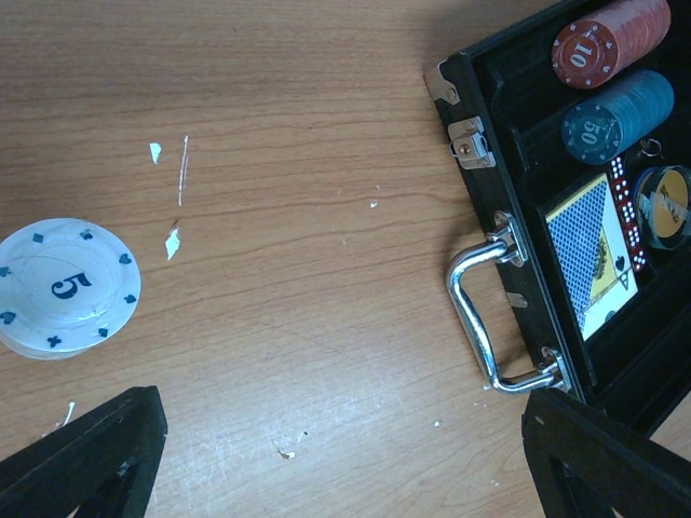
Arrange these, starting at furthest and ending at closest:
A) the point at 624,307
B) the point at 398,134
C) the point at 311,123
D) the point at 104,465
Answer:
the point at 624,307 → the point at 398,134 → the point at 311,123 → the point at 104,465

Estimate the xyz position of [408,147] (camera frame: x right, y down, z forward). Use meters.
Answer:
(0.036, -0.062, 0.228)

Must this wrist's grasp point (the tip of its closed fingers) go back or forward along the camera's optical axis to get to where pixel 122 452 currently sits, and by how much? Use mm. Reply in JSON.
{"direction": "back", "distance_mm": 17}

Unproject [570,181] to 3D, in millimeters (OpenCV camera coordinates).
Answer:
(142, -49, 261)

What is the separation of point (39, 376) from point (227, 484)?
9.7 centimetres

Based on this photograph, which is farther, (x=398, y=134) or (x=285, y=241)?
(x=398, y=134)

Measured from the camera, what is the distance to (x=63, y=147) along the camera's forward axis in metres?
0.16

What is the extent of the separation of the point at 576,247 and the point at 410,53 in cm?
15.2

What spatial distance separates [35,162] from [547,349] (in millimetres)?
280

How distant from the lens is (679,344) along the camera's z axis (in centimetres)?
33.9

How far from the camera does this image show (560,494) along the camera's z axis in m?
0.08

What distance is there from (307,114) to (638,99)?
195 mm

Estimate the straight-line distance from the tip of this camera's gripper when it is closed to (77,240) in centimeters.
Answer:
9.2

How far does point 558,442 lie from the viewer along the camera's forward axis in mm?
80

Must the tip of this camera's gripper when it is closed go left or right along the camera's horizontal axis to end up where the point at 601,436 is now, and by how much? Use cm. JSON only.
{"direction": "right", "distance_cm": 4.2}

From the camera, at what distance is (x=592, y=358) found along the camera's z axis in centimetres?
30.8

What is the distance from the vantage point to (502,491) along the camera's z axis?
289 mm

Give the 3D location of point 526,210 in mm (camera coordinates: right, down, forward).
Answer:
(99, -27, 226)

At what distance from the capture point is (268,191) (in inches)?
7.77

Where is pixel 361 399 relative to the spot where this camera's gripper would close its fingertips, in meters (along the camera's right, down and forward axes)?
(0.010, 0.042, 0.136)

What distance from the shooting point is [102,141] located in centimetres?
16.6

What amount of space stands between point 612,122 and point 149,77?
241mm

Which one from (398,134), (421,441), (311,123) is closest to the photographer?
(311,123)

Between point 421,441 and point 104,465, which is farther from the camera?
point 421,441

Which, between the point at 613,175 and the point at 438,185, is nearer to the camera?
the point at 438,185

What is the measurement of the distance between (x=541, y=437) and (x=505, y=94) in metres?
0.21

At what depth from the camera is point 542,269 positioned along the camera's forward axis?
0.785 feet
